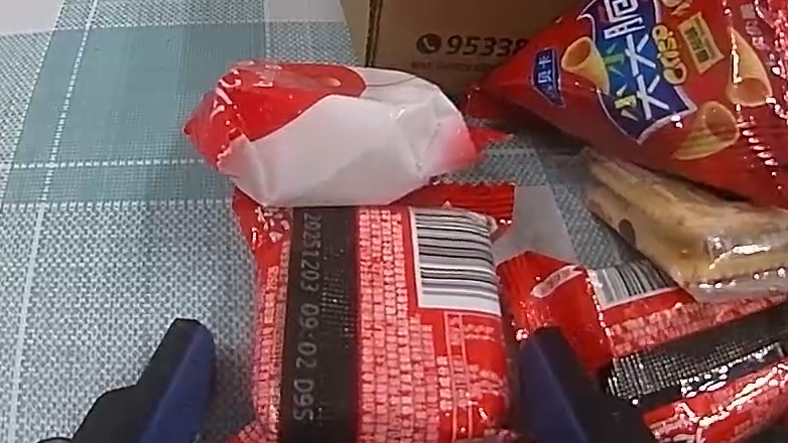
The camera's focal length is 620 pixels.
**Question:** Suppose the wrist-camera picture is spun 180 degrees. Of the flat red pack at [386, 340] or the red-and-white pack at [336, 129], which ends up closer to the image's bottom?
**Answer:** the red-and-white pack

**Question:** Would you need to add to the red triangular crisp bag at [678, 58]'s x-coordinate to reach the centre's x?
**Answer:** no

